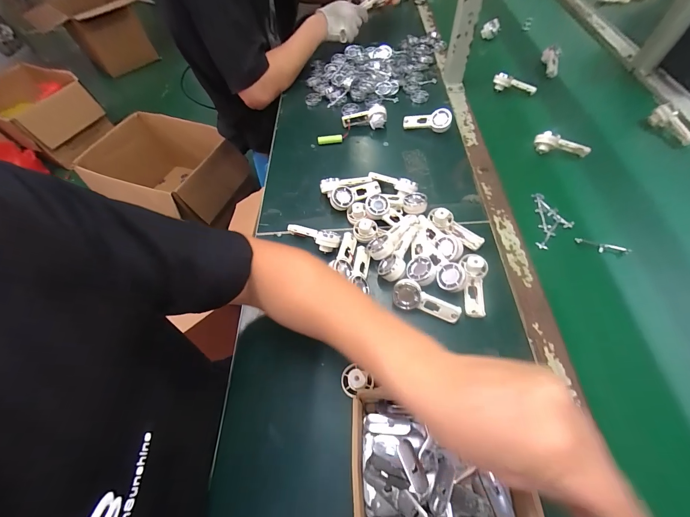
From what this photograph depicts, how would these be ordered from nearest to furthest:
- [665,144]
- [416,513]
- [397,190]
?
[416,513] < [397,190] < [665,144]

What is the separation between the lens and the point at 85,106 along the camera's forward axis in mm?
1499

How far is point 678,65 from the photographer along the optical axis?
0.62 metres

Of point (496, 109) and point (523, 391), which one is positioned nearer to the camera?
point (523, 391)

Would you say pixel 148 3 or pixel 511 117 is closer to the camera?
pixel 511 117

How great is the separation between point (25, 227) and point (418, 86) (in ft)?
2.38

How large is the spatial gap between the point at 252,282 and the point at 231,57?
0.56 meters

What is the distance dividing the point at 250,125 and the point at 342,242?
0.53 meters

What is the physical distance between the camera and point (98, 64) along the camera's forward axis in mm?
1716

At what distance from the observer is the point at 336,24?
0.69 m

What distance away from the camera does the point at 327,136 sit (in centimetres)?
60.1

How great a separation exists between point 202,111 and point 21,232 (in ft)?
5.80

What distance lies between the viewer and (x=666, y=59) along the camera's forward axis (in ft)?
2.13

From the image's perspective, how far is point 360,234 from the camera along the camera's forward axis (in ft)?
1.57

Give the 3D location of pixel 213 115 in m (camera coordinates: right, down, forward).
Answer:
(-0.731, -0.792, 1.618)

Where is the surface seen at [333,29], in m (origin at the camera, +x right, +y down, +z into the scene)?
(-0.028, -0.553, 0.704)

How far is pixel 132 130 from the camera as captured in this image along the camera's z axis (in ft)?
4.79

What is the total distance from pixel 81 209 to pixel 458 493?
1.396 ft

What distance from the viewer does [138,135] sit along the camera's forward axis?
1471mm

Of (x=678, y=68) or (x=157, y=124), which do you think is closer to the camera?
(x=678, y=68)

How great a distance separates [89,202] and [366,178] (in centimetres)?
40.0

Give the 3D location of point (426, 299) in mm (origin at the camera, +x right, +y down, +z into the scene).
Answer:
(113, 57, 403)

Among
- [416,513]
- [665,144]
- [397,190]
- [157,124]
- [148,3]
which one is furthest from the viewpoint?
[148,3]
